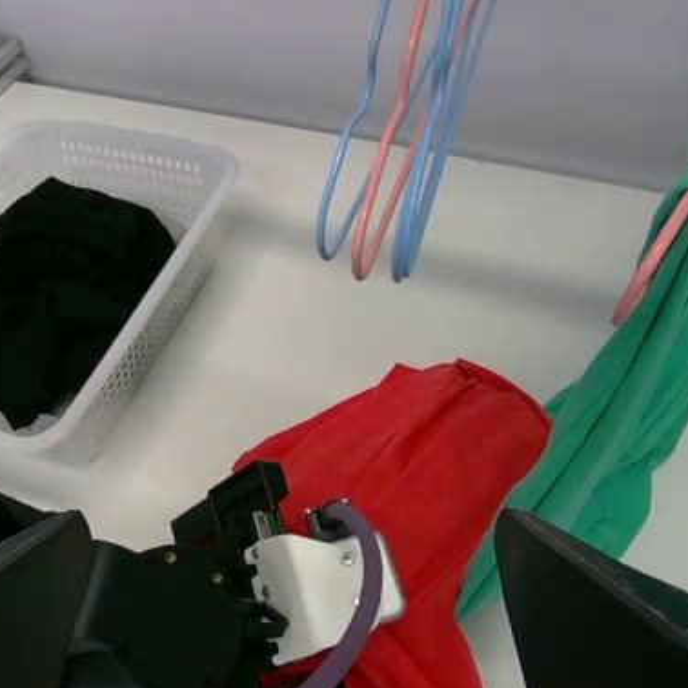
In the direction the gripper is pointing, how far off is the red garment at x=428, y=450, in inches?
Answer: 9 in.
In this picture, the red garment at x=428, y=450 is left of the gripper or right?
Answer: Right.
